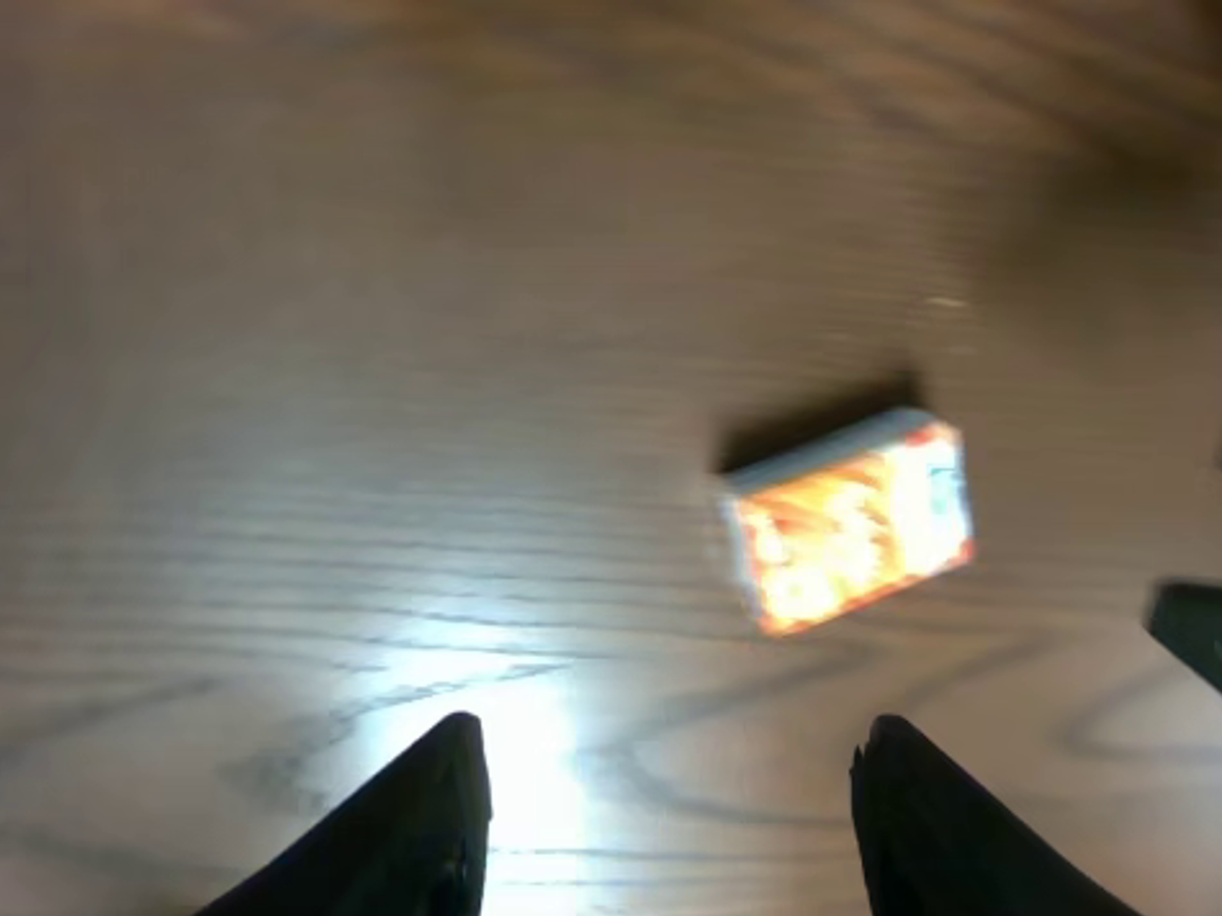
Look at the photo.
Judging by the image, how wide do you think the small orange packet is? about 5 centimeters
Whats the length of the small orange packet about 8 centimeters
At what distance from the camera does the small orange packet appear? about 26 centimeters
